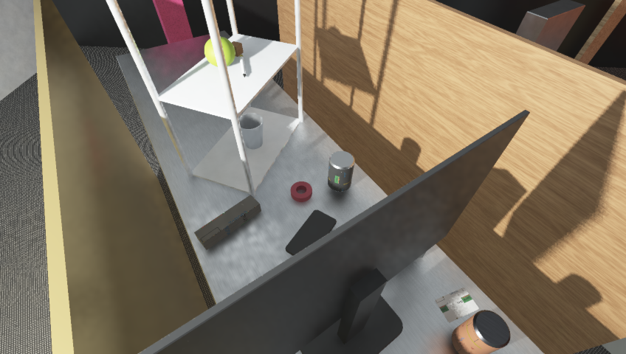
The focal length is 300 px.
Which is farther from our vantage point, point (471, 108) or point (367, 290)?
point (471, 108)

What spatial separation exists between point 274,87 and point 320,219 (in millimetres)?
703

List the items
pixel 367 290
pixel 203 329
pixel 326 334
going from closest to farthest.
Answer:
pixel 203 329 < pixel 367 290 < pixel 326 334

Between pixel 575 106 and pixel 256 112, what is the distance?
3.149 feet

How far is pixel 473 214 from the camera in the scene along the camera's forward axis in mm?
1104

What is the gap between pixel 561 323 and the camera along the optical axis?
97.1 centimetres

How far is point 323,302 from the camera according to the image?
41.8 cm

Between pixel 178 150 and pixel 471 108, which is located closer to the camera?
pixel 178 150

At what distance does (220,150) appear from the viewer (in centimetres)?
102.5

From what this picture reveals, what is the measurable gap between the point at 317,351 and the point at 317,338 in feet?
0.083

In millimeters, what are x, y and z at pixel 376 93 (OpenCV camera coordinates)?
(274, -364, 1300)

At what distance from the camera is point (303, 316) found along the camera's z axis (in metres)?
0.401

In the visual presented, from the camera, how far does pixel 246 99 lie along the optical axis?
73.5 cm

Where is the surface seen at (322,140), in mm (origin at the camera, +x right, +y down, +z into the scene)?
(33, -131, 1075)

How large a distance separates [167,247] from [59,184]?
79.4 cm

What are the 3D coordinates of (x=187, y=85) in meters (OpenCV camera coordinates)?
(-0.326, -0.238, 0.776)

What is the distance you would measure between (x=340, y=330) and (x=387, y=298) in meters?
0.161

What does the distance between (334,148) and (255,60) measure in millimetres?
386

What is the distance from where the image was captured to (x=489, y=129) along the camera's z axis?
3.000ft

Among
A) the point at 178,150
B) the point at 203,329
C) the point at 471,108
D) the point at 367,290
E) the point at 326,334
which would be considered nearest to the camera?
the point at 203,329

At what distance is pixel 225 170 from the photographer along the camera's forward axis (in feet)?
3.166

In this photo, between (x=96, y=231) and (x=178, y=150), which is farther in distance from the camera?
(x=178, y=150)

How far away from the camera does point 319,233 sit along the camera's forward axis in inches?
32.17
